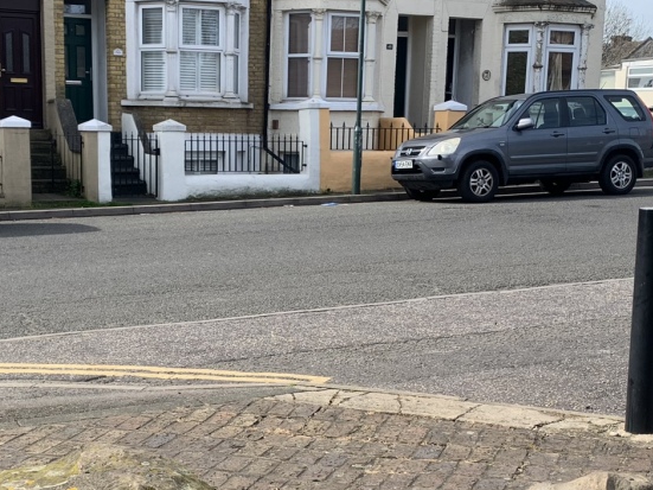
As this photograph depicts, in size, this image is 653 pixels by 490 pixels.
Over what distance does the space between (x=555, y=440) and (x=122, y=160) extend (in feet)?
61.0

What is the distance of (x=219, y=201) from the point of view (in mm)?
21285

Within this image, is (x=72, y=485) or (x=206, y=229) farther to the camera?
(x=206, y=229)

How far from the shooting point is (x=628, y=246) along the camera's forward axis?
13.8 m

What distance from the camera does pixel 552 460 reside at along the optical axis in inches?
203

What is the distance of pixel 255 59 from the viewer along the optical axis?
87.5 feet

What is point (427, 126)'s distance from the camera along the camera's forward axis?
27.6 meters

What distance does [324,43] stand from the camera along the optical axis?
88.0ft

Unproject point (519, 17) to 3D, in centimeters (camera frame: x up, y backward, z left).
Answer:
(555, -2919, -472)

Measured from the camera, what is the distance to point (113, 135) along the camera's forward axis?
80.6 ft

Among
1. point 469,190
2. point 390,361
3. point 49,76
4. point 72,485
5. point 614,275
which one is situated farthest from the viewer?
point 49,76

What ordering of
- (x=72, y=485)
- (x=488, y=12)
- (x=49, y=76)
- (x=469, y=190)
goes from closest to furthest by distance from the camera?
(x=72, y=485) → (x=469, y=190) → (x=49, y=76) → (x=488, y=12)

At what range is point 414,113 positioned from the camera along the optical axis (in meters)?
29.8

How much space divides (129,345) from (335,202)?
13.4m

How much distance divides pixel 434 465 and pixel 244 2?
21943 millimetres

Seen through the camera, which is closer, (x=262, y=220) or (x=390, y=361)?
(x=390, y=361)

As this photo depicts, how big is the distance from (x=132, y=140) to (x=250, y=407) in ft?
59.8

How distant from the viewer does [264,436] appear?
5511 millimetres

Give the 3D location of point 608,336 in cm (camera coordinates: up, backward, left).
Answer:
(-68, -863, -209)

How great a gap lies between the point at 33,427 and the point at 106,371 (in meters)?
1.57

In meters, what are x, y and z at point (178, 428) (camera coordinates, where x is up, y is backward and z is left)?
(-0.92, -5.66, 0.74)

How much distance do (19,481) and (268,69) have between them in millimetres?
23624

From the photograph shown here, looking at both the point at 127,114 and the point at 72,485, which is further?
the point at 127,114
